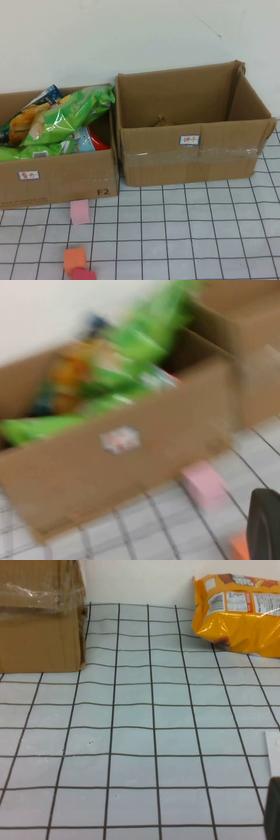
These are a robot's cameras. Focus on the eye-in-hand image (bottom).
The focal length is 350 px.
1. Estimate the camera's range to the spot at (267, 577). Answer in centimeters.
61.5 centimetres.
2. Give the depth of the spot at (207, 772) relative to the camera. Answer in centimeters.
36.5 centimetres.
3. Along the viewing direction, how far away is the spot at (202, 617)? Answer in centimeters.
51.6 centimetres.
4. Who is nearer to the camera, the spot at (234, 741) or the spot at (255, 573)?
The spot at (234, 741).
